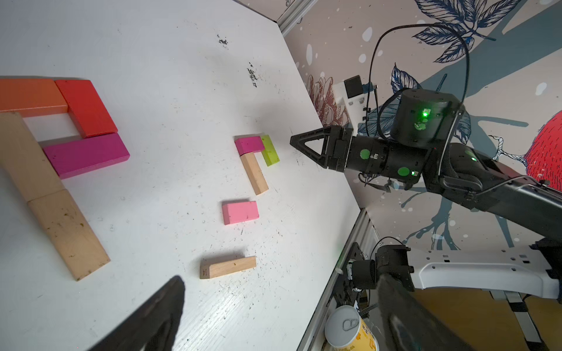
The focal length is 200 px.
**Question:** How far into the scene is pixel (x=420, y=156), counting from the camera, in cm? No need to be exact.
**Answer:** 29

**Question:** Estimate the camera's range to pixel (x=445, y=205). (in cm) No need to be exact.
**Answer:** 61

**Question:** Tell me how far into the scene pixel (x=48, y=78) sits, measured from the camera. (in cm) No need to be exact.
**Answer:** 20

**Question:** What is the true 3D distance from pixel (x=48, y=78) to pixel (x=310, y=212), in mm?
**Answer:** 459

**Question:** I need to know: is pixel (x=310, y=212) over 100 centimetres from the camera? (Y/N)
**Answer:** N

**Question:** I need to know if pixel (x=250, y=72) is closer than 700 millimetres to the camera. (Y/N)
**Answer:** Y

